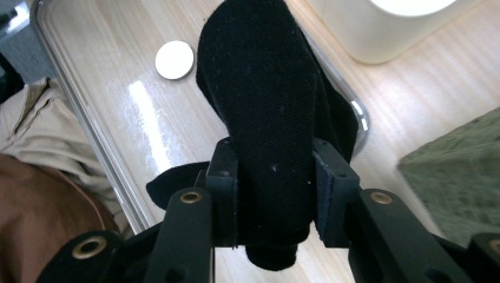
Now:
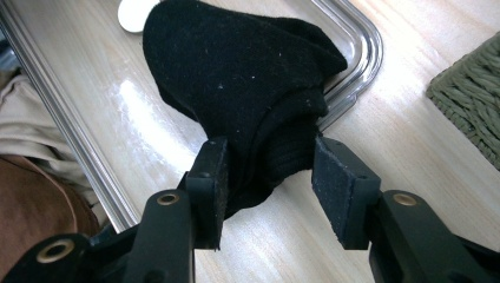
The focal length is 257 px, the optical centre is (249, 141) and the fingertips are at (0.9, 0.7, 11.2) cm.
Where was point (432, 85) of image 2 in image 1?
[403, 161]
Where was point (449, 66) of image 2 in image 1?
[417, 149]
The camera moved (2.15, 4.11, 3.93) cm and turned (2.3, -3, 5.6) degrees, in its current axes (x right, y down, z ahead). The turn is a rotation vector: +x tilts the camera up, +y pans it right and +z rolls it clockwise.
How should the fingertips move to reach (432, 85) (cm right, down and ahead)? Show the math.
In image 1: (403, 161)
Lens distortion: small
Corrected for the turn = (403, 161) rotated by (-2.3, 3, -5.6) degrees = (424, 156)
Disparity in y = 156 - 85 = 71 px
Pixels from centre = 156 - 141 = 15 px
Depth = (focal length * move down - pixels from centre * move ahead) / disparity = (257 * 4.11 - 15 * 3.93) / 71 = (1056.27 - 58.95) / 71 = 997.32 / 71 = 14.0 cm
Right of the camera = (x - centre x) * depth / focal length = (432 - 249) * 14.0 / 257 = 10.0 cm
Down from the camera = (y - centre y) * depth / focal length = (85 - 141) * 14.0 / 257 = -3.1 cm
Offset = (right, down, depth) - fingertips = (10.0, -3.1, 14.0) - (0.9, 0.7, 11.2) = (9.1, -3.8, 2.8) cm
Between the fingers? no
